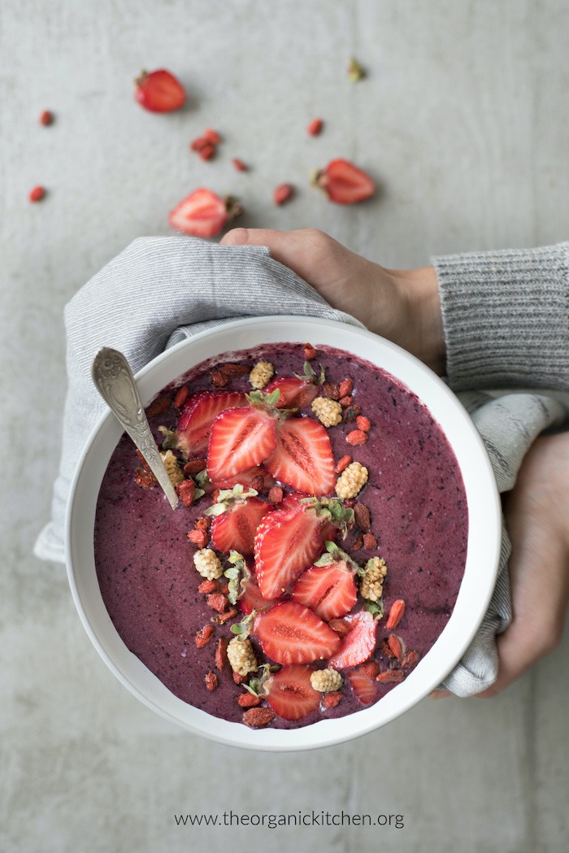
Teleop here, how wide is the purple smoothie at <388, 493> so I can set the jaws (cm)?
14.5
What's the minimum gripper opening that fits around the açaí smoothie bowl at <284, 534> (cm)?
16.3
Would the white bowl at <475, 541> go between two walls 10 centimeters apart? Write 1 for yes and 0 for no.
0
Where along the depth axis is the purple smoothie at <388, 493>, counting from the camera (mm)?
410
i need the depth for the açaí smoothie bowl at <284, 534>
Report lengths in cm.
40.6
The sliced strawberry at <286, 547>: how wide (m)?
0.024
